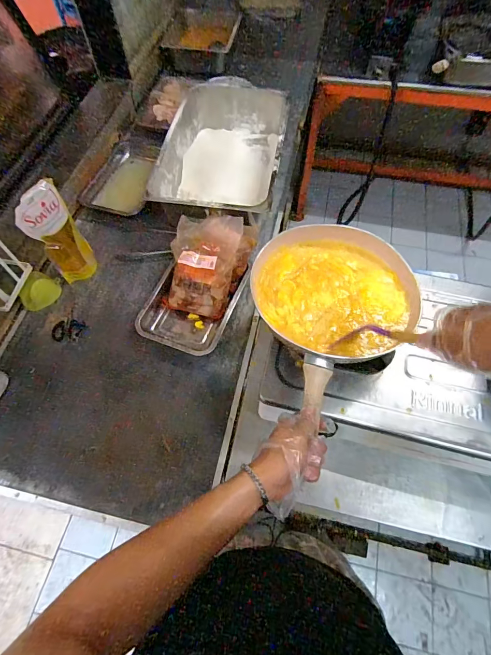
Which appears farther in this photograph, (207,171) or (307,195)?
(307,195)

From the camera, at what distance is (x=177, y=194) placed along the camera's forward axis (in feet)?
3.418

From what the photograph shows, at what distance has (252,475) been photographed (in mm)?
427

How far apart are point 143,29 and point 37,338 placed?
1.184 m

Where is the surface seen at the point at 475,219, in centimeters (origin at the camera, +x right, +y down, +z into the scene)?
(130.3, -61.3, 196.2)

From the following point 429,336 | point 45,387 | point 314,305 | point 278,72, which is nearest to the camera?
point 429,336

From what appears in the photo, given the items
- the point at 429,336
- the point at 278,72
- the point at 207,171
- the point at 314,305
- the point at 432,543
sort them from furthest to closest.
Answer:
the point at 278,72 → the point at 432,543 → the point at 207,171 → the point at 314,305 → the point at 429,336

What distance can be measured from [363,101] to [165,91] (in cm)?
98.4

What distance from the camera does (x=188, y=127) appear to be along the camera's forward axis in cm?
111.8

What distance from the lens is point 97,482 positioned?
2.307 ft

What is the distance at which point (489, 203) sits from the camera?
190.8 centimetres

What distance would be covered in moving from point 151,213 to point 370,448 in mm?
833

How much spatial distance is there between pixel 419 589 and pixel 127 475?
123.5 cm

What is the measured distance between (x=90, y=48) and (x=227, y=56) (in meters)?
0.582

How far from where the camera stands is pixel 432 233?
6.632ft

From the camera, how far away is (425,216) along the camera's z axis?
2.002 metres

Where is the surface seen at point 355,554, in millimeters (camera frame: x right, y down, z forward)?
(407, 837, 1277)

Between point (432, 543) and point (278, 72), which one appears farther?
point (278, 72)

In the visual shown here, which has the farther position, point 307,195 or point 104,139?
point 307,195

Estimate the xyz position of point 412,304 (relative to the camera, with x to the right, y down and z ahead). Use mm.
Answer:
(313, -43, 649)

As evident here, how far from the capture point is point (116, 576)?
0.360 m

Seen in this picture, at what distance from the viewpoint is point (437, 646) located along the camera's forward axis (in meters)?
1.203

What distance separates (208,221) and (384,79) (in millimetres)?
1318
